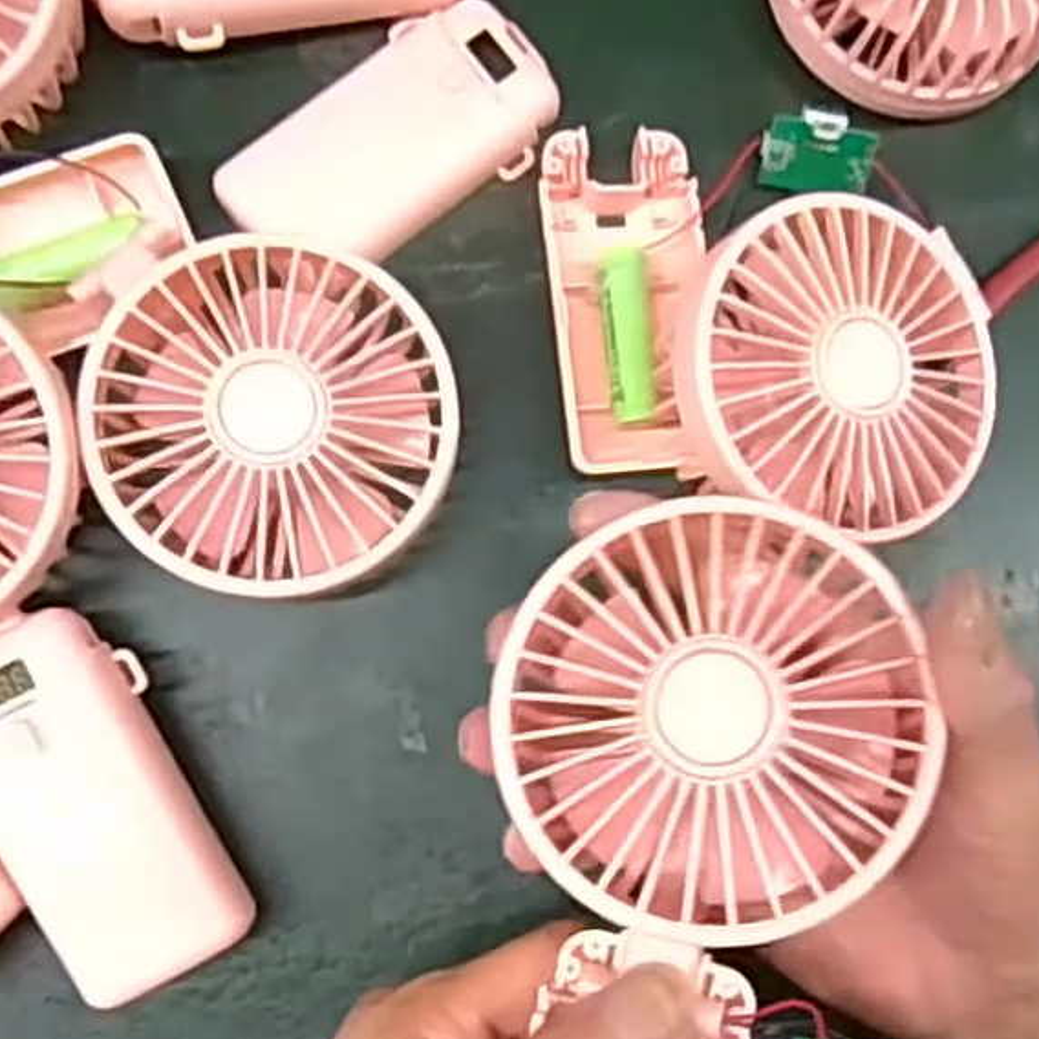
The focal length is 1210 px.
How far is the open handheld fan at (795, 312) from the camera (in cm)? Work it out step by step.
Endpoints: (553, 329), (991, 329)
True span ≈ 11.6 cm
Span in the image = 991 − 553 = 438 px
Distance from the camera = focal length × true span / span in the image = 1210 × 11.6 / 438 = 32.0 cm
